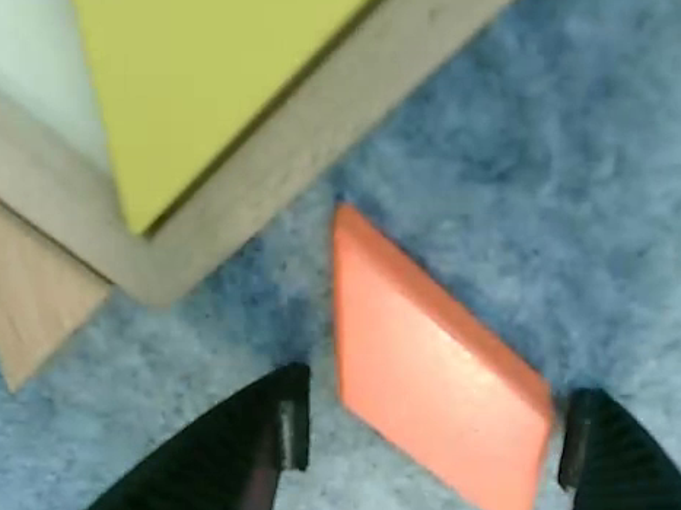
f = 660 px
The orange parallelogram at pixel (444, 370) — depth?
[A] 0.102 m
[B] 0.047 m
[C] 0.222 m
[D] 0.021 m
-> [A] 0.102 m
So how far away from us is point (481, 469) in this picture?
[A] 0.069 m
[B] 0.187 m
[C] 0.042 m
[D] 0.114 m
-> [D] 0.114 m
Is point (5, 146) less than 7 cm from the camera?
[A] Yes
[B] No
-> [B] No
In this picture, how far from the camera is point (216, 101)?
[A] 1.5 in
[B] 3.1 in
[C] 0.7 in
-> [B] 3.1 in
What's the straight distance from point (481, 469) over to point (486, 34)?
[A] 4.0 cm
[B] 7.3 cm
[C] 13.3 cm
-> [B] 7.3 cm
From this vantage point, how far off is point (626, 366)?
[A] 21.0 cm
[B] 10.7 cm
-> [B] 10.7 cm
